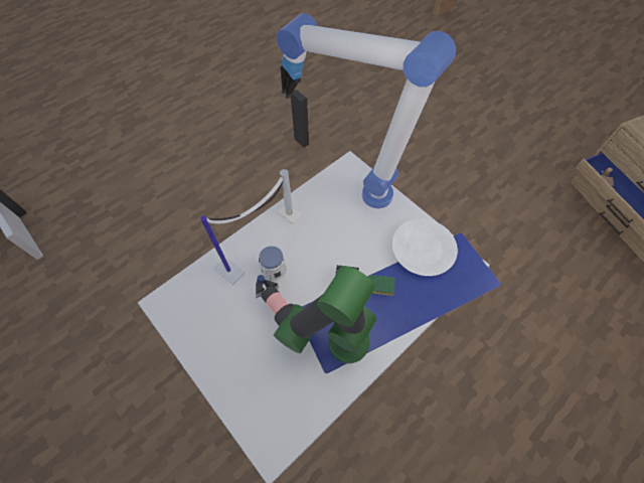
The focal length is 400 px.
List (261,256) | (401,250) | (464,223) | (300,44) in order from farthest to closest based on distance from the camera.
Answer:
(464,223) > (401,250) > (261,256) > (300,44)

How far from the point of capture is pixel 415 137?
2772mm

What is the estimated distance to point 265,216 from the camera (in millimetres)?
1547

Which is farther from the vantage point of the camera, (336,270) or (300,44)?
(336,270)

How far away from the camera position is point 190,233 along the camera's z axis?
240.2 centimetres

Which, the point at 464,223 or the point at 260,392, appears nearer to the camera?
the point at 260,392

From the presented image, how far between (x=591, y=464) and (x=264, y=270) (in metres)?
1.750

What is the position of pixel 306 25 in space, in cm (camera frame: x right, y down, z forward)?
(-4.7, -65.0, 120.1)

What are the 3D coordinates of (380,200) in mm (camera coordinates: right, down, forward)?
(227, -157, 1540)

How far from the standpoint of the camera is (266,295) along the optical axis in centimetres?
126.8

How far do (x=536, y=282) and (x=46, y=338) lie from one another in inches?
105.28

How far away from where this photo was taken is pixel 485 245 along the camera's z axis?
236.0 centimetres

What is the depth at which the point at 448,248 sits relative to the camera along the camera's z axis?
57.70 inches

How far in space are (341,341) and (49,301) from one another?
188.9cm

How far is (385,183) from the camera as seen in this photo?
1.444 meters

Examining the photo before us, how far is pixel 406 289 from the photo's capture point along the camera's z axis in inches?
55.11

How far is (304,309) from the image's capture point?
1.110 meters

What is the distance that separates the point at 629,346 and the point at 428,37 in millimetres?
2011

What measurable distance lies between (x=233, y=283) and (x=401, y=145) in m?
0.735

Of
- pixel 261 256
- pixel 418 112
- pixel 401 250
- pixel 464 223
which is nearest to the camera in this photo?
pixel 418 112

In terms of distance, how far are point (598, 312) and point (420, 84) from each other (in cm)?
186.2

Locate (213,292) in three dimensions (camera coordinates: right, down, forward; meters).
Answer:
(-0.379, 0.178, 1.397)

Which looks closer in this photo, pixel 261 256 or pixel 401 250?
pixel 261 256
